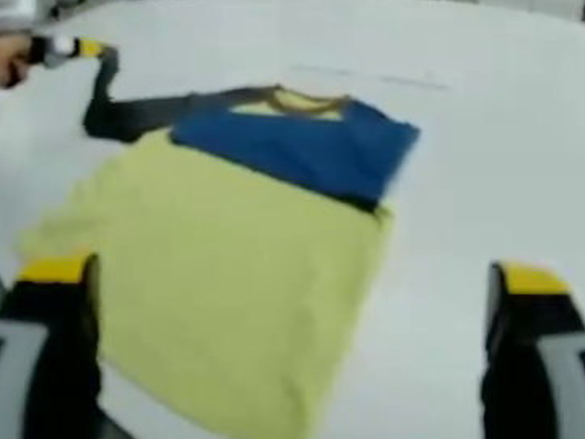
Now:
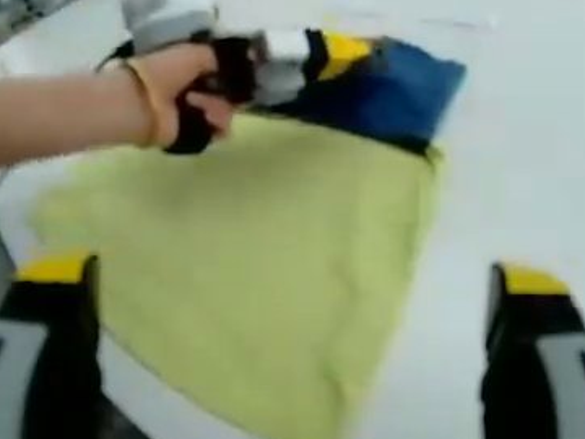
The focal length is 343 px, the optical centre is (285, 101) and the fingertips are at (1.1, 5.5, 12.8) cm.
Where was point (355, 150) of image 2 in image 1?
[311, 204]
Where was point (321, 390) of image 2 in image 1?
[284, 403]
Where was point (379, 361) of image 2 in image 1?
[332, 385]
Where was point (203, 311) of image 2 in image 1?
[178, 333]
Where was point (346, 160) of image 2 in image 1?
[303, 212]
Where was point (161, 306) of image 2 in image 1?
[140, 328]
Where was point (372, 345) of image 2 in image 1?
[325, 372]
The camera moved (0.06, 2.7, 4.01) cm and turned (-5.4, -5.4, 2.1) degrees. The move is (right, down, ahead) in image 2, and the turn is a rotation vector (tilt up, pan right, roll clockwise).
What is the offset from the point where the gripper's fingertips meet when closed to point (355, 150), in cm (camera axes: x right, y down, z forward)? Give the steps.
Match in image 1: (311, 204)
Lens distortion: too large to triangulate
Estimated depth ≈ 28.7 cm
Right of the camera = (x - centre x) · depth / focal length = (355 - 285) · 28.7 / 343 = 5.9 cm
Down from the camera = (y - centre y) · depth / focal length = (150 - 101) · 28.7 / 343 = 4.1 cm
From the fingertips = (right, down, depth) - fingertips = (5.9, 4.1, 28.7) - (1.1, 5.5, 12.8) = (4.8, -1.4, 15.9) cm
Would the fingertips close on that exact spot? no
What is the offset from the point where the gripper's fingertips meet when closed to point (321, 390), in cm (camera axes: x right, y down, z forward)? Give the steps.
Match in image 1: (284, 403)
Lens distortion: too large to triangulate
Estimated depth ≈ 13.4 cm
Right of the camera ≈ 1.9 cm
Down from the camera ≈ 15.3 cm
From the fingertips = (right, down, depth) - fingertips = (1.9, 15.3, 13.4) - (1.1, 5.5, 12.8) = (0.8, 9.8, 0.6) cm
Would the fingertips close on that exact spot? no
